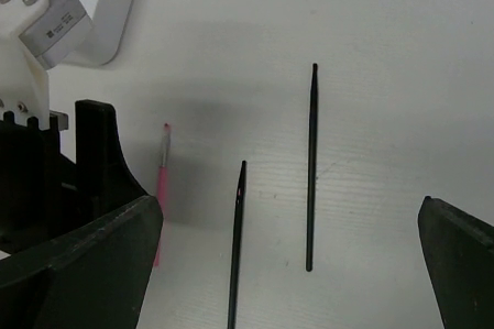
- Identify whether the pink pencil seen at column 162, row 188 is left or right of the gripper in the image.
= left
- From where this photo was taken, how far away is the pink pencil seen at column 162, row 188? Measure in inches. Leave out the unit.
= 14.0
